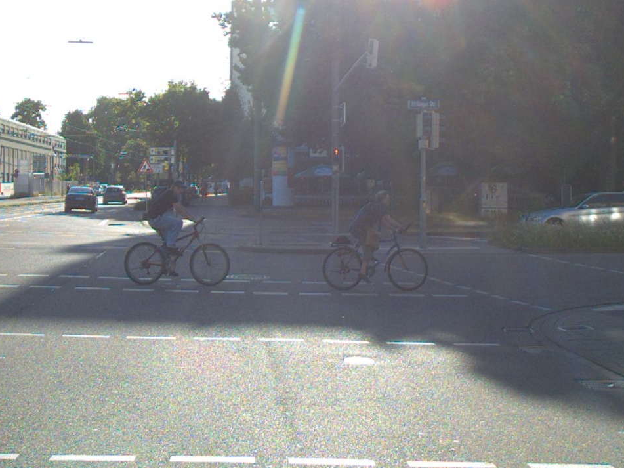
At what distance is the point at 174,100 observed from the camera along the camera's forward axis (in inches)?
2985

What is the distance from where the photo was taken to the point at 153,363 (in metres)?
9.55

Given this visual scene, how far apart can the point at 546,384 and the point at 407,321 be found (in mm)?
4251

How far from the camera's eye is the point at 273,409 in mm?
7858

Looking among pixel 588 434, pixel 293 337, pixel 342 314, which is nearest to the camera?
pixel 588 434

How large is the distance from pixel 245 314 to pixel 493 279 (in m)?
6.63

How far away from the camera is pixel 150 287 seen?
16627 mm

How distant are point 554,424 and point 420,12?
4067 centimetres

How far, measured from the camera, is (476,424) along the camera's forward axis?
24.9 ft

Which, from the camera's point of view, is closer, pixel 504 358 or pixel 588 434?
pixel 588 434

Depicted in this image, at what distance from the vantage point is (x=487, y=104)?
4815cm

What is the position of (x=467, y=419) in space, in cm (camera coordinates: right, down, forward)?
(110, 125, 764)

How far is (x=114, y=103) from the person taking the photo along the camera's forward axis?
7792 cm

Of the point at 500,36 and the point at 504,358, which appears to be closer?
the point at 504,358

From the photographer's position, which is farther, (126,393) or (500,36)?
(500,36)

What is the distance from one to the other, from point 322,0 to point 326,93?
169 inches

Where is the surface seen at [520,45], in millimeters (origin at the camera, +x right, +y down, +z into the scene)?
(8319, -7165, 42520)

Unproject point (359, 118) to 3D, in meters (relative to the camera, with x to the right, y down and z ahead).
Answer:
(2.04, -4.77, 45.80)

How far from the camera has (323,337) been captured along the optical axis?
11.5 metres

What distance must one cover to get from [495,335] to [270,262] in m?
10.2

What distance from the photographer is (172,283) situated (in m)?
17.4

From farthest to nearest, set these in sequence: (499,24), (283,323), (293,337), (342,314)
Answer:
(499,24), (342,314), (283,323), (293,337)

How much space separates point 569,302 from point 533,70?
28735 millimetres
